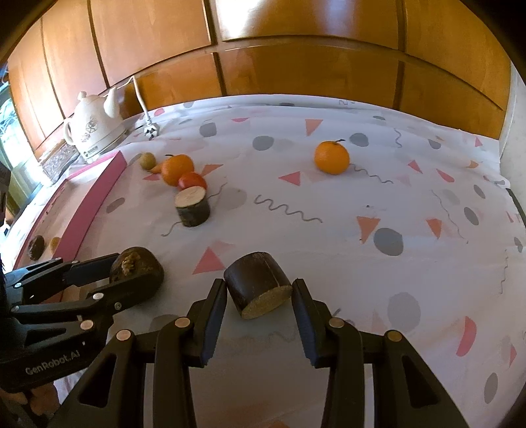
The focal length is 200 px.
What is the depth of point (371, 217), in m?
0.17
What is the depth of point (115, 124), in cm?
36.6
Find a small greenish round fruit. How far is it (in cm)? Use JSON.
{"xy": [147, 159], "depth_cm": 24.8}
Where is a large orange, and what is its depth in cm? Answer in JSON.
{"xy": [331, 156], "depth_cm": 19.7}
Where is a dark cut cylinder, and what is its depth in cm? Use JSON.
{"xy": [258, 285], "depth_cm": 10.2}
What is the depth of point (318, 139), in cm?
25.7
